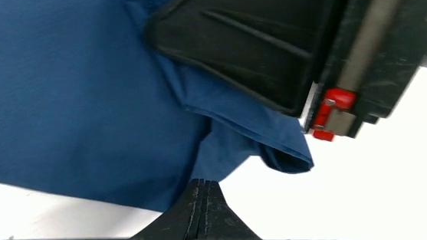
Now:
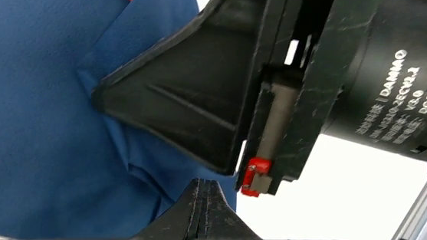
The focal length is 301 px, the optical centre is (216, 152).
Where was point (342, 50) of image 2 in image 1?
out of view
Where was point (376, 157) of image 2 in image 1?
out of view
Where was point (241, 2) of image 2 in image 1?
moved
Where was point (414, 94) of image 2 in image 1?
out of view
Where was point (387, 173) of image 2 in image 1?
out of view
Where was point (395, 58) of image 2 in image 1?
out of view
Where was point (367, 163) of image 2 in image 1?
out of view
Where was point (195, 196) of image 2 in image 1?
on the gripper
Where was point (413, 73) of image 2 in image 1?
out of view
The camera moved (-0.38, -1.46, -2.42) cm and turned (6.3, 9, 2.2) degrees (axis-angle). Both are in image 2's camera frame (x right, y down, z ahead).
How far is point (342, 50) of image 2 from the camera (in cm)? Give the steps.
In image 1: out of view, so can't triangulate
Estimated depth ~ 8.1 cm
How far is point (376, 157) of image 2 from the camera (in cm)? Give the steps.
In image 1: out of view, so can't triangulate
Estimated depth ~ 41.6 cm
